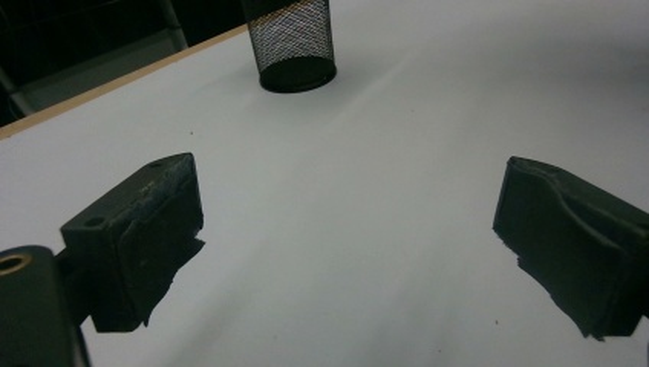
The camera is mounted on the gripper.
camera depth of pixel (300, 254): 17.7 centimetres
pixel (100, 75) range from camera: 151.2 centimetres
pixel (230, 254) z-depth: 18.3 centimetres
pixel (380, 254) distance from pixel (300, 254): 4.2 centimetres
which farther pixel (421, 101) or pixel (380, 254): pixel (421, 101)
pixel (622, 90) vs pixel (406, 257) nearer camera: pixel (406, 257)
